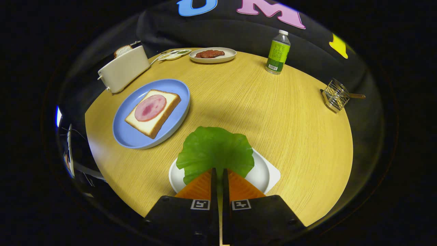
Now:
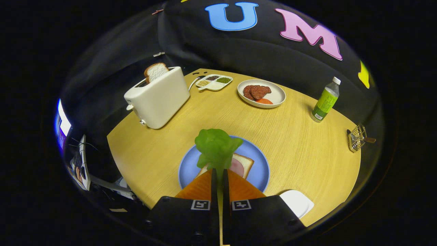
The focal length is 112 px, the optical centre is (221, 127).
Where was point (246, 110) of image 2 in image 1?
[192, 67]
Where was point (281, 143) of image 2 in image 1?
[219, 86]
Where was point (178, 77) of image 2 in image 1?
[139, 52]
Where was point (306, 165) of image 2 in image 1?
[252, 106]
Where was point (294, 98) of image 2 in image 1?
[249, 58]
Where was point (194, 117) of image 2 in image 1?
[148, 79]
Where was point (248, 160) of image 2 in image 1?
[172, 95]
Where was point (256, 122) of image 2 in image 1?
[198, 74]
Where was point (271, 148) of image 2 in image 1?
[206, 90]
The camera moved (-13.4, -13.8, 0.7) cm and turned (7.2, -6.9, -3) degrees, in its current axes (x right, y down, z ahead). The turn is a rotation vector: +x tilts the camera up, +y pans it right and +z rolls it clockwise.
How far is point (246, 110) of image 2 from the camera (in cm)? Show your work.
In image 1: (192, 67)
Lens distortion: too large to triangulate
Depth: about 36.9 cm
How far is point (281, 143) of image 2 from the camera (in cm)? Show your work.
In image 1: (219, 86)
Lens distortion: too large to triangulate
Depth: about 28.0 cm
